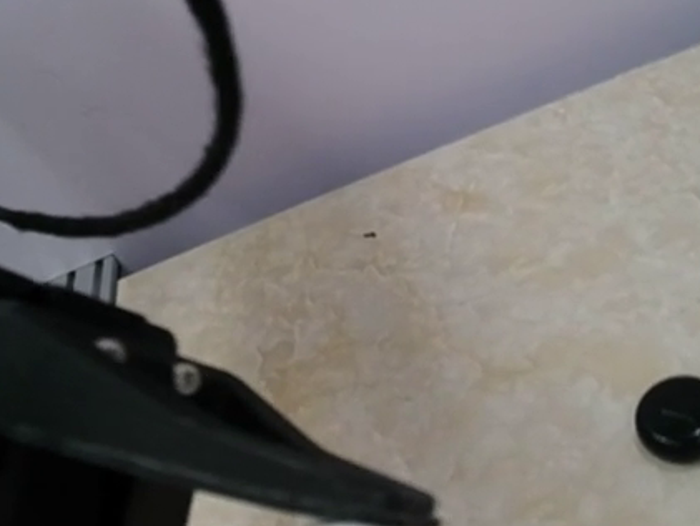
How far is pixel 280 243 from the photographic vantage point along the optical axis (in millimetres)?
702

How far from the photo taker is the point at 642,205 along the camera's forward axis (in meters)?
0.58

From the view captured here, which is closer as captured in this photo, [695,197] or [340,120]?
[695,197]

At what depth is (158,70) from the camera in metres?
0.70

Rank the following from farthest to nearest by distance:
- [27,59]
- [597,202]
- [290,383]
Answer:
[27,59] → [597,202] → [290,383]

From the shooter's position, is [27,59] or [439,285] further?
[27,59]

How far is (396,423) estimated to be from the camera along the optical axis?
50.3 cm

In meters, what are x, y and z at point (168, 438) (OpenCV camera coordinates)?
(-0.027, 0.026, 0.125)

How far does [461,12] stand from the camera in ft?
2.38

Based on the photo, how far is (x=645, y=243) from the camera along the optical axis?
1.803 feet

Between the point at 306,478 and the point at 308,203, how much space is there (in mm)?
629

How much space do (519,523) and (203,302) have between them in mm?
341

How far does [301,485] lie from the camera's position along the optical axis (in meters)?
0.12

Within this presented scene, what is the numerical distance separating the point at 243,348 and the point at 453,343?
159 mm

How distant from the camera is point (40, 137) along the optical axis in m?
0.71

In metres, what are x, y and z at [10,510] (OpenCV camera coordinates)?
(-0.062, 0.045, 0.147)

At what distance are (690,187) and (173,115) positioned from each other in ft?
1.41

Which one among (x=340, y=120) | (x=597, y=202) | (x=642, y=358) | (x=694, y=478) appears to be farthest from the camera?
(x=340, y=120)

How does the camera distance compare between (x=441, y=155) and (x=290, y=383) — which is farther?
(x=441, y=155)

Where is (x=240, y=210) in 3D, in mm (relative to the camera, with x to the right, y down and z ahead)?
(-103, -49, 790)

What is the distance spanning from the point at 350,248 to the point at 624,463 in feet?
0.99

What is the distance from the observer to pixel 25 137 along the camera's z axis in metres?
0.71

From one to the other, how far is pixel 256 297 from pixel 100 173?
20.4 centimetres
